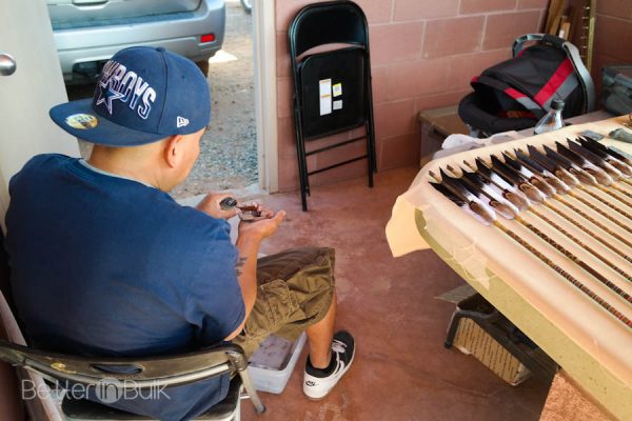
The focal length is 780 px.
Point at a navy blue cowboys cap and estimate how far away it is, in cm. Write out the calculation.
Location: (140, 101)
Opposite edges: (56, 122), (205, 82)
Size in the image = √((205 − 56)² + (122 − 82)²) = 154 px
Real size ≈ 28.9 cm
Depth = focal length × real size / size in the image = 780 × 28.9 / 154 = 146.4 cm
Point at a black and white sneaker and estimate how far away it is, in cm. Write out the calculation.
Location: (333, 371)
Opposite edges: (308, 397), (352, 337)
Size in the image = √((352 − 308)² + (397 − 337)²) = 74 px
Real size ≈ 20.3 cm
Depth = focal length × real size / size in the image = 780 × 20.3 / 74 = 214.0 cm
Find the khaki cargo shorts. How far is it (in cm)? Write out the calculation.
Location: (289, 295)
Opposite edges: (244, 352), (328, 248)
Size in the image = √((328 − 244)² + (352 − 248)²) = 134 px
Real size ≈ 31.9 cm
Depth = focal length × real size / size in the image = 780 × 31.9 / 134 = 185.7 cm
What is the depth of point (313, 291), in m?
1.900
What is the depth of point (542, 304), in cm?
146.4
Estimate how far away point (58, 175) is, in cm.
144.0
